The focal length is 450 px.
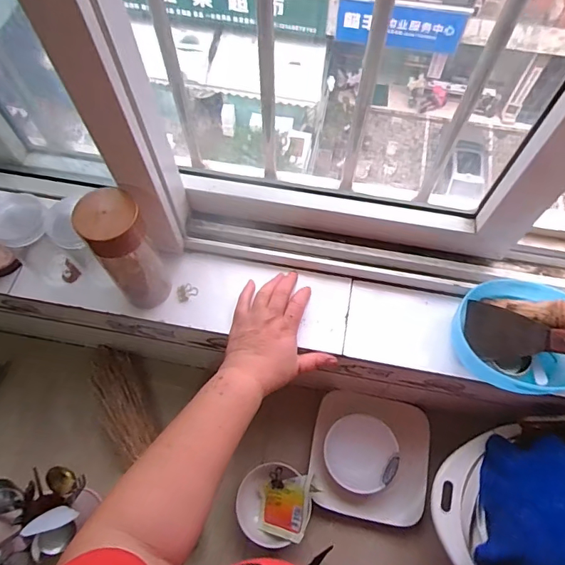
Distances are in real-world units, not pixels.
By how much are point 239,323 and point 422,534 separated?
16.03 inches

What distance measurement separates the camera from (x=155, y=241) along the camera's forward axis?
1.823ft

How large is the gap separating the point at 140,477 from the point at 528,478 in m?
0.43

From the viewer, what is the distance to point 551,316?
519 mm

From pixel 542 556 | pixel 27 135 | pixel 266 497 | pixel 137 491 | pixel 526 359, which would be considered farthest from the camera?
pixel 266 497

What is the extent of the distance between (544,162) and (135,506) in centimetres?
49.9

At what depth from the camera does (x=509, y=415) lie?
64.9 centimetres

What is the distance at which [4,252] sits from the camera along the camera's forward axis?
1.847 ft

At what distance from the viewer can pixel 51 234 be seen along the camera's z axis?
1.672 feet

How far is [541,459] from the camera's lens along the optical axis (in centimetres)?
54.9

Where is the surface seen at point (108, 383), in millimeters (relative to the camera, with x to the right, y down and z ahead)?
(-277, 161, 714)

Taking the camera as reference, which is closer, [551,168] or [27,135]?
[551,168]

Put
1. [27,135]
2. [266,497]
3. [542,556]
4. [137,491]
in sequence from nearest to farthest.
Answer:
1. [137,491]
2. [542,556]
3. [27,135]
4. [266,497]

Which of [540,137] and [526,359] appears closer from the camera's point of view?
[540,137]

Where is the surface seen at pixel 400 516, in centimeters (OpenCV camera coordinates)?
(17.2, 34.0, 64.8)

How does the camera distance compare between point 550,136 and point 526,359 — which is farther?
point 526,359

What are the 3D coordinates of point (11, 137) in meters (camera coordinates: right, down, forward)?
(-0.344, -0.184, 0.567)

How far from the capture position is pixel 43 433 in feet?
2.37

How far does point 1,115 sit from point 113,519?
47.1 cm

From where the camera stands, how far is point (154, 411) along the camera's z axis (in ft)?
2.31

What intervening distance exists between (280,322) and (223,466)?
0.18 metres

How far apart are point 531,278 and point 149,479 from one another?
534mm

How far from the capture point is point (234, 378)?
1.633ft
